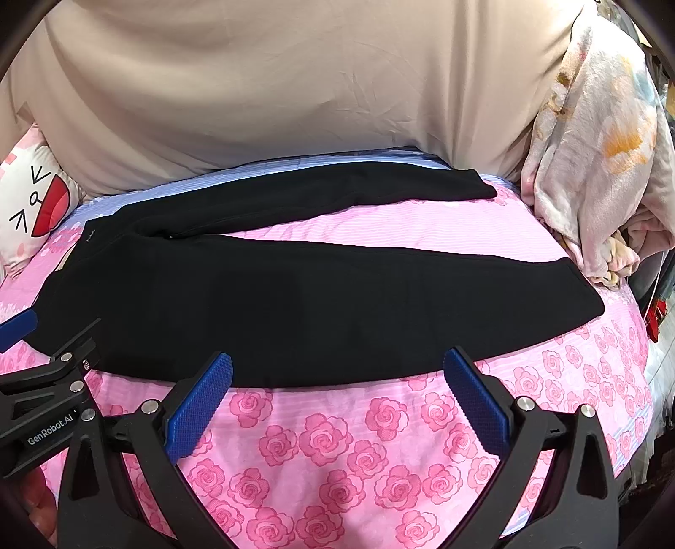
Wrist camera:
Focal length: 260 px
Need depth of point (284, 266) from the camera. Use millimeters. Approx. 267 millimeters.
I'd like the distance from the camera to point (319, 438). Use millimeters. Approx. 162 millimeters.
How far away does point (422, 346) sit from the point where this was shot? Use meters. Approx. 0.213 meters.
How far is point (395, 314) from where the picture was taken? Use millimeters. Approx. 233 millimeters.
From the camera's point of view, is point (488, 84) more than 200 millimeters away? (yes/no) Yes.
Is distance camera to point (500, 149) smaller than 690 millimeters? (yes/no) Yes.
